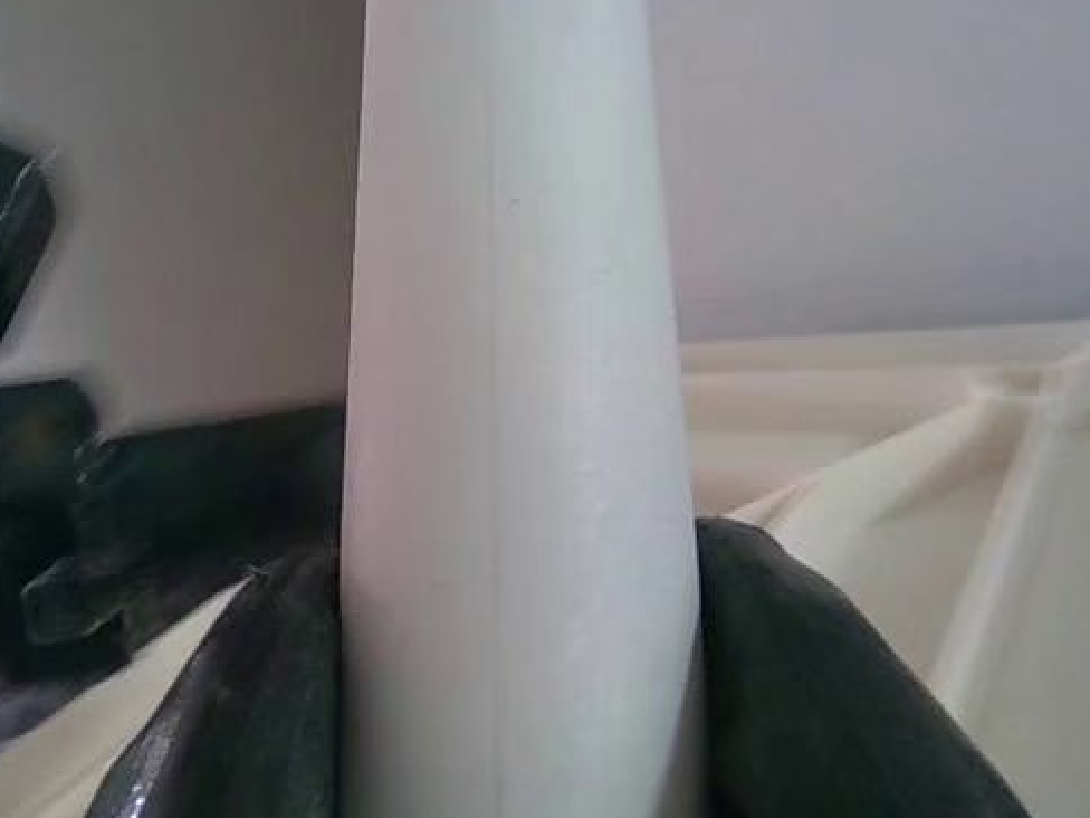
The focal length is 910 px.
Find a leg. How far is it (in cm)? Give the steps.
Location: (510, 412)
Edges: (345, 502), (689, 502)
Span in pixels = 689 - 345 = 344 px
Physical span ≈ 3.0 cm
Distance from the camera = focal length · physical span / span in pixels = 910 · 3.0 / 344 = 7.9 cm
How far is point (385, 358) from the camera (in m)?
0.081
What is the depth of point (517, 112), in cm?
8.1
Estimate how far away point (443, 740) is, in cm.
7.0
